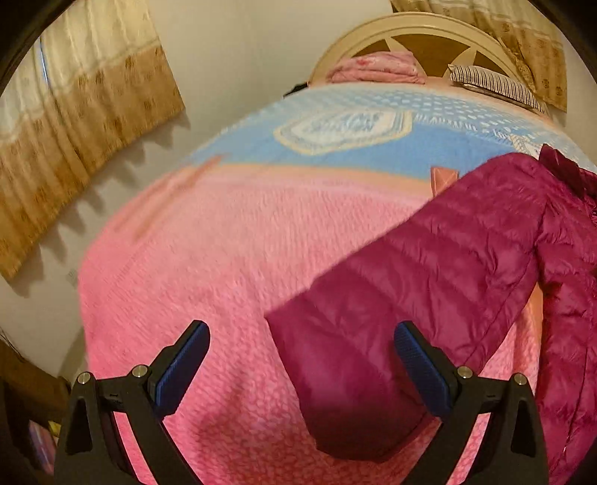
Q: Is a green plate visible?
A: no
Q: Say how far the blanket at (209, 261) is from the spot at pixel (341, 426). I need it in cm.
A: 21.0
